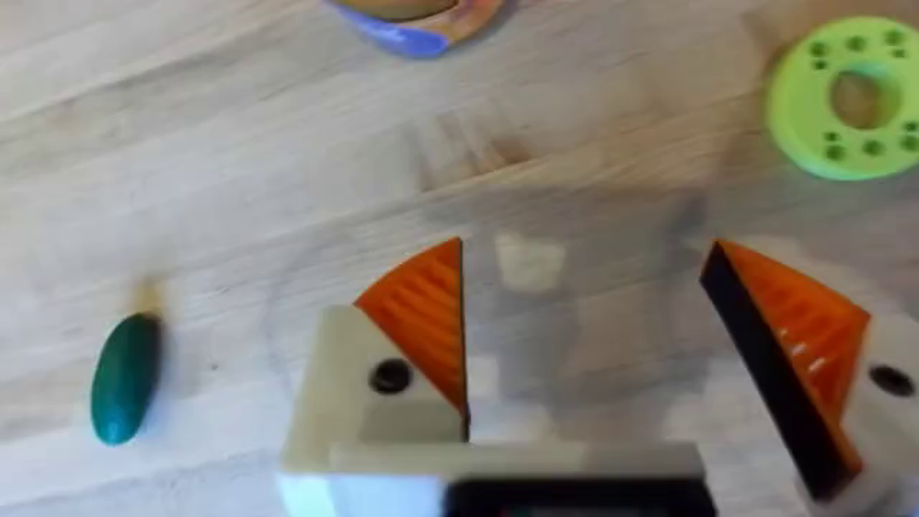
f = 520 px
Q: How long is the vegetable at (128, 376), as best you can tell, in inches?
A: Somewhere around 4.5 in.
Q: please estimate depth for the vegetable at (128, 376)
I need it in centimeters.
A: Looks like 34.4 cm.
